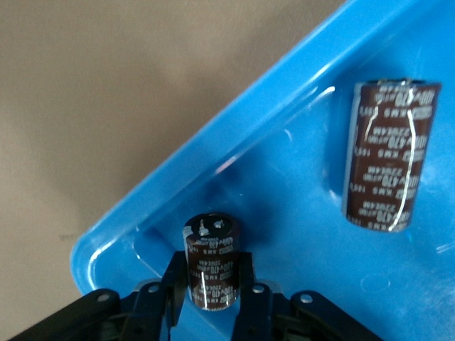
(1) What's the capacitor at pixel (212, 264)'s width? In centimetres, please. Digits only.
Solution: 2.6
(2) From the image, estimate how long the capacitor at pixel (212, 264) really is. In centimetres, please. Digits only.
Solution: 5.1
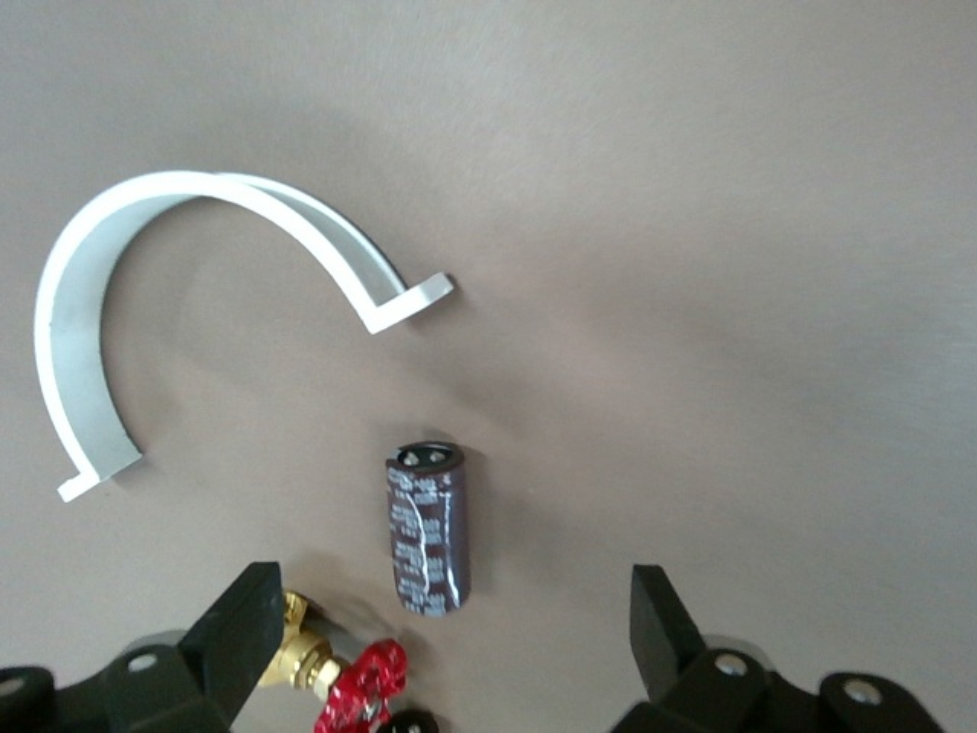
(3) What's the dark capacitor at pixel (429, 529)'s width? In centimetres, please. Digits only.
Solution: 2.9
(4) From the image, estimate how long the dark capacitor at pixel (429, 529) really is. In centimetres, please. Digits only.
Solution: 6.6
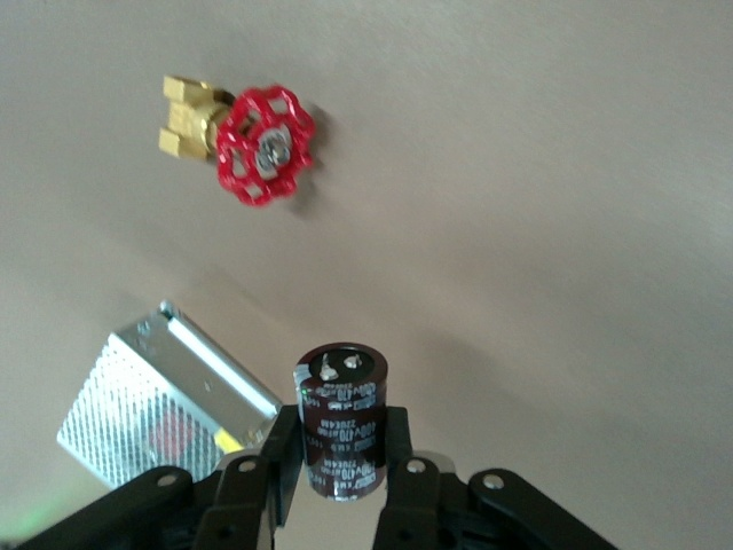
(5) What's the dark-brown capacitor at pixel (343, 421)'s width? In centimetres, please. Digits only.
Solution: 2.8
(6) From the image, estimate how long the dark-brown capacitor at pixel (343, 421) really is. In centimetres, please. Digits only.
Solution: 5.3
